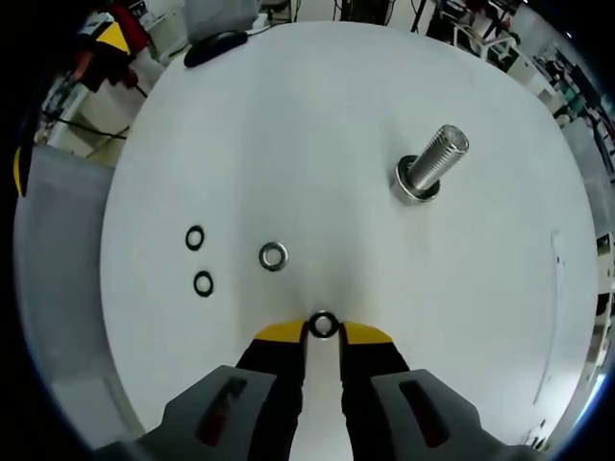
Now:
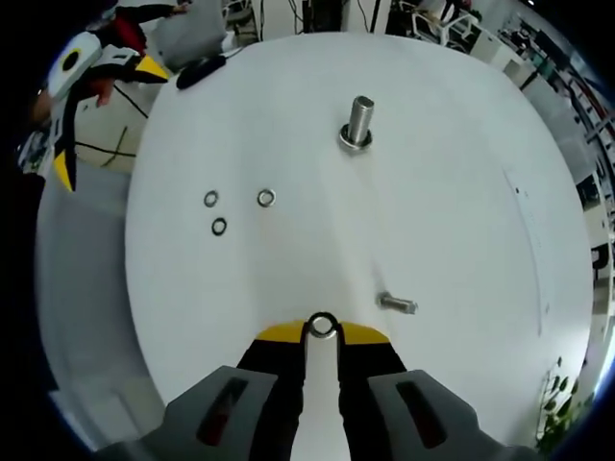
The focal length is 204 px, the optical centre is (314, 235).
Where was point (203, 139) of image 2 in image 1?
[198, 140]
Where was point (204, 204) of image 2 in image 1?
[185, 243]
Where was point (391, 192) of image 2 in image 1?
[446, 269]
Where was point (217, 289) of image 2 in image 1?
[201, 360]
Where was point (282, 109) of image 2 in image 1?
[313, 111]
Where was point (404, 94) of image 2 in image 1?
[467, 122]
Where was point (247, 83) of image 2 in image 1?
[270, 68]
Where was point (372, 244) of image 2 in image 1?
[408, 339]
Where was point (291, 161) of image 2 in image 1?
[318, 201]
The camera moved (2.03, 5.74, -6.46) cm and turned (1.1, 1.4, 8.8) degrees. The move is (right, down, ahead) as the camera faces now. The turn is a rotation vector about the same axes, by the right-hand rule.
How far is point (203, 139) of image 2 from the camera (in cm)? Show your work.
Match in image 1: (198, 140)
Lens distortion: too large to triangulate
Depth ≈ 22.0 cm
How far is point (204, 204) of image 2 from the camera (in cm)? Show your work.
Match in image 1: (185, 243)
Lens distortion: too large to triangulate
Depth ≈ 19.8 cm
